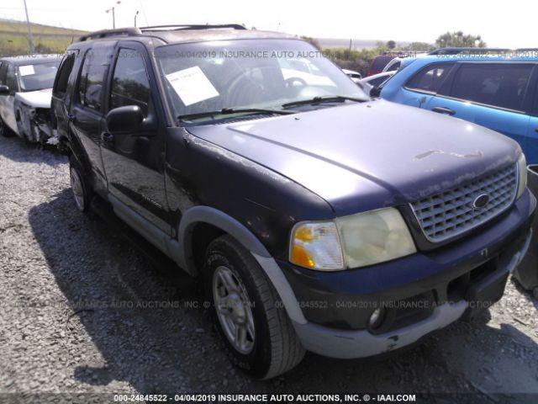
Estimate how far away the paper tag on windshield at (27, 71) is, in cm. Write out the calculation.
Edge pixels: (19, 71), (34, 69)
Real size: about 31.4 cm
Apparent size = sqrt((34 - 19)^2 + (71 - 69)^2) = 15 px
Focal length: about 420 px
Depth = focal length * real size / apparent size = 420 * 31.4 / 15 = 879.2 cm
